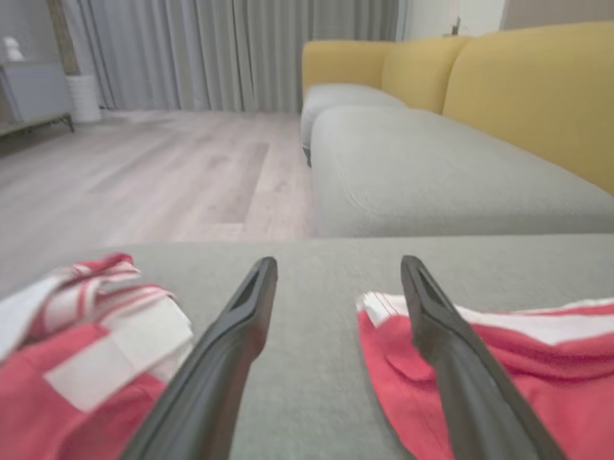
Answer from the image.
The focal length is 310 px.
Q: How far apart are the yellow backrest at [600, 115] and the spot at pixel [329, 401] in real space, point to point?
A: Approx. 86.2 centimeters
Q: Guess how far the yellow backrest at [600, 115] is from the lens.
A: Approx. 62.1 centimeters
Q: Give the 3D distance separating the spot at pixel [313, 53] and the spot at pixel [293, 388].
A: Approx. 290.1 centimeters
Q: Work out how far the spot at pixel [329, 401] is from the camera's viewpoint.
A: Approx. 16.8 centimeters
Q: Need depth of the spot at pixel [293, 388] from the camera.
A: Approx. 17.6 centimeters
